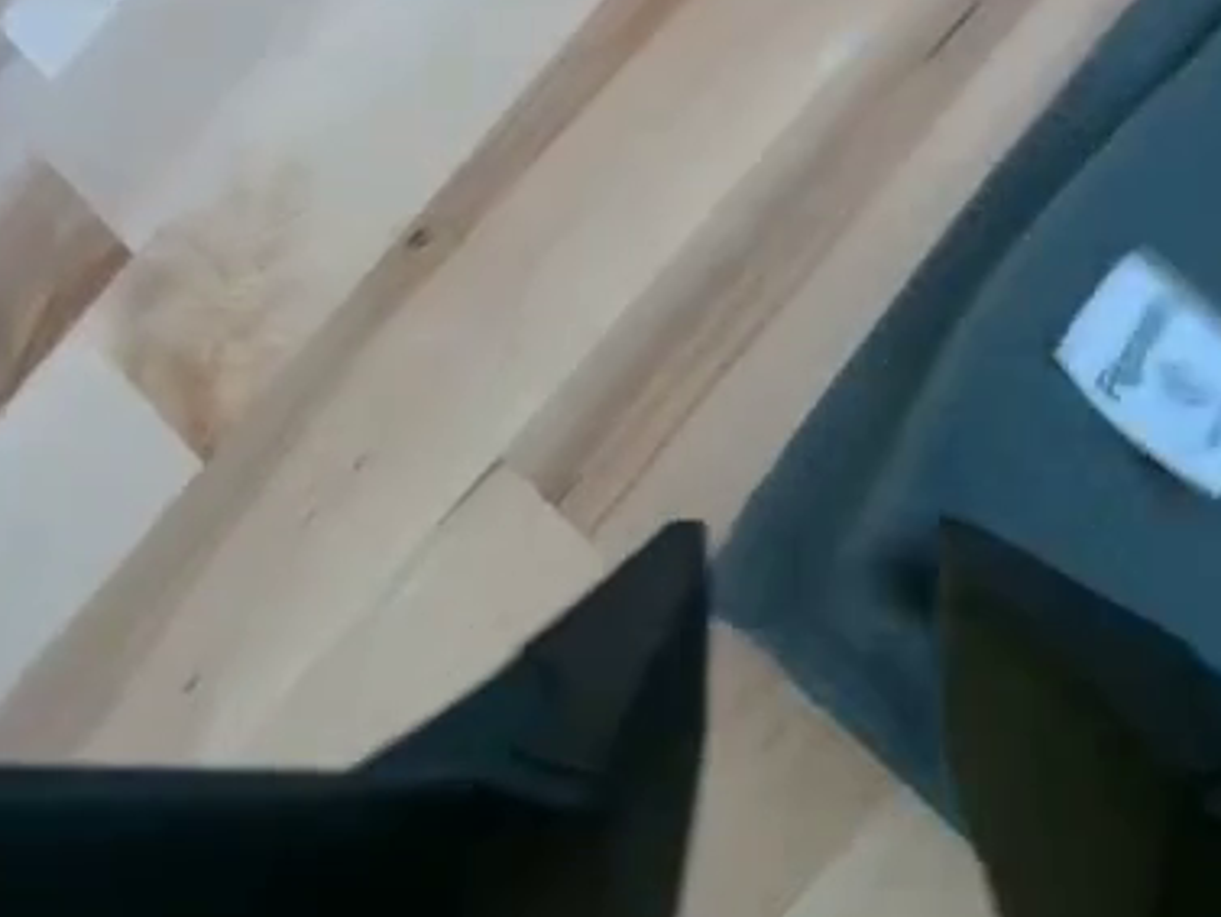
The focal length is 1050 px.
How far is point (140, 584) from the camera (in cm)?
20.3
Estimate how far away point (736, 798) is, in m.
0.17
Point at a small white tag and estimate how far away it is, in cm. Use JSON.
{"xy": [1174, 371], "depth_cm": 15.5}
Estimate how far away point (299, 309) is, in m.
0.20
